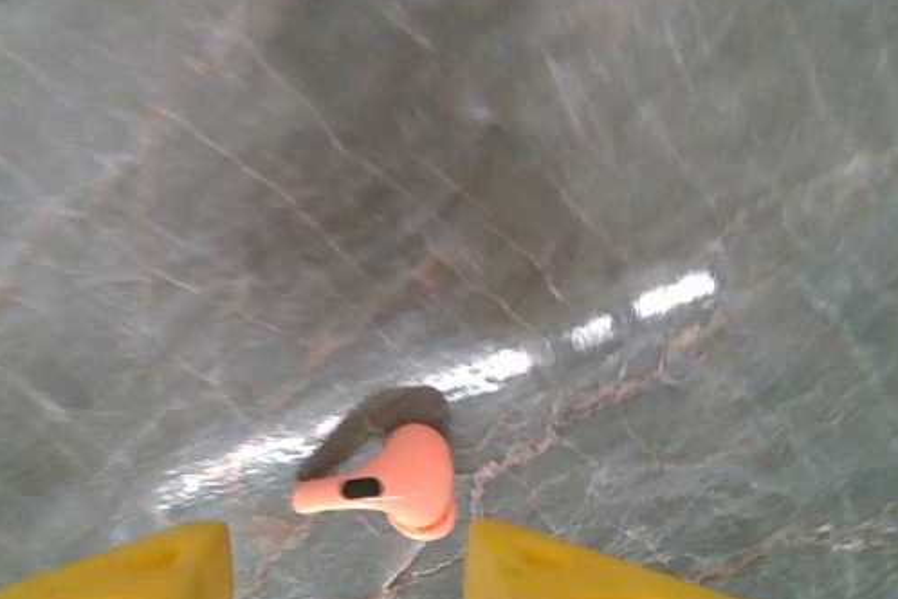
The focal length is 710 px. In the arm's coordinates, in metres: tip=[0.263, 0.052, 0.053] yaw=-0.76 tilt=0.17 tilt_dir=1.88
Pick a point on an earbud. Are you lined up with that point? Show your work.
Earbud: pixel (408, 482)
Going straight down, the gripper lands at: (378, 406)
Error right in the image ≈ 0.006 m
Error up in the image ≈ -0.008 m
Image right, in the arm's axes = (cos(yaw), sin(yaw)) = (cos(-0.76), sin(-0.76)) = (0.725, -0.689)
Image up, in the arm's axes = (-sin(yaw), cos(yaw)) = (0.689, 0.725)
Move = error right × image right + error up × image up = 0.006 × (0.725, -0.689) + (-0.008) × (0.689, 0.725) = (-0.001, -0.010) m
Target = tip + move = (0.263, 0.052) + (-0.001, -0.010) = (0.262, 0.042) m
Length of the move = √((-0.001)² + (-0.010)²) = 0.010 m
Lined up (within 0.02 m)? 0.010 < 0.02, so yes
